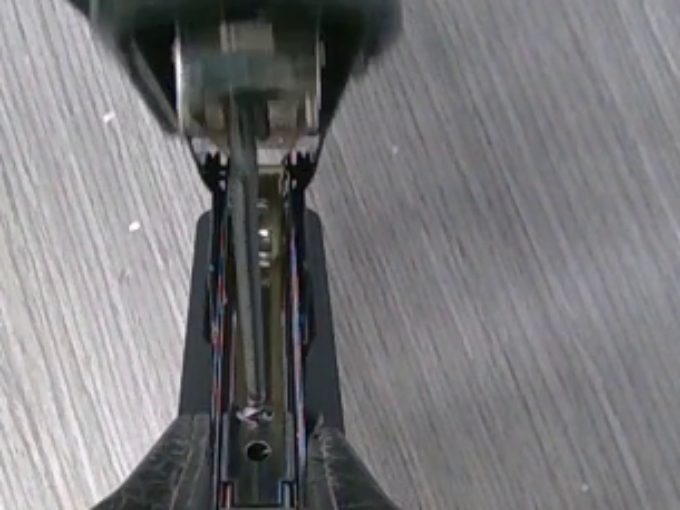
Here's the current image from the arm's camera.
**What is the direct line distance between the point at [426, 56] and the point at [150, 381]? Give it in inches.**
4.8

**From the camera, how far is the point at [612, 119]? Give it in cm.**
25.2

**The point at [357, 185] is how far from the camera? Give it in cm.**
25.2

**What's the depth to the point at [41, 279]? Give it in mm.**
252

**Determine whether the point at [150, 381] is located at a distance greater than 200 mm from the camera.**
Yep

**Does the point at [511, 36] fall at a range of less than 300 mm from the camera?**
Yep

